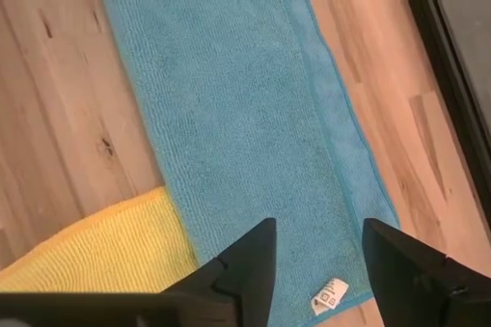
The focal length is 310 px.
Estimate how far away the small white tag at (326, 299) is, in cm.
21.8
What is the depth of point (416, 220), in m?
0.278
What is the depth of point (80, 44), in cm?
18.7
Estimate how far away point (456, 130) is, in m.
0.316
